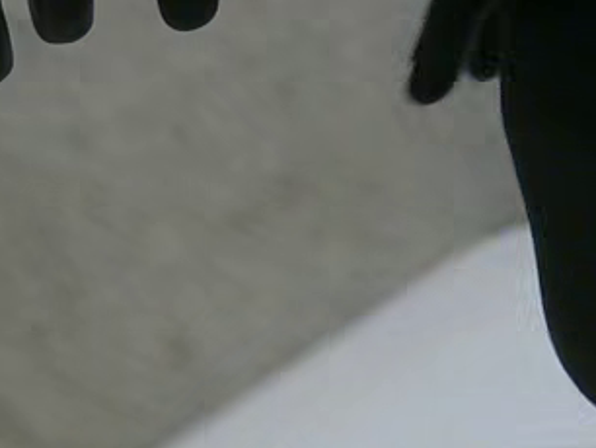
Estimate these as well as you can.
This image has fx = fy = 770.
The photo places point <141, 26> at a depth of 73.3 cm.
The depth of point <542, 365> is 64.8 cm.
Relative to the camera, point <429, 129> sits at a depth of 93.7 cm.
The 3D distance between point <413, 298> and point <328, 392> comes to 20.0 cm.
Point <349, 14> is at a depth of 88.7 cm.
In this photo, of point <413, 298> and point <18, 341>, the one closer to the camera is point <18, 341>.
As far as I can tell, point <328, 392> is 68.5 cm from the camera.
